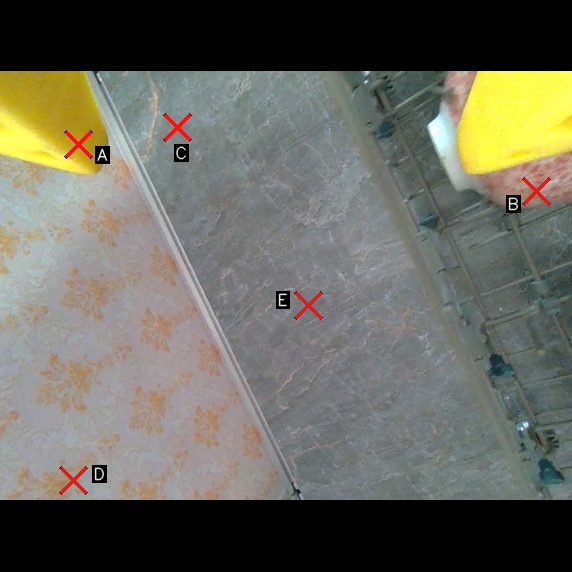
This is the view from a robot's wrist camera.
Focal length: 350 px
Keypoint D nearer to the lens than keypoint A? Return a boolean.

false

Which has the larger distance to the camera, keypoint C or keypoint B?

keypoint C

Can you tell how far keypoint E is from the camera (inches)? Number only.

15.2

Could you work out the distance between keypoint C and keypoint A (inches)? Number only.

13.3

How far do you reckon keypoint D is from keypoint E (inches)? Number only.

10.6

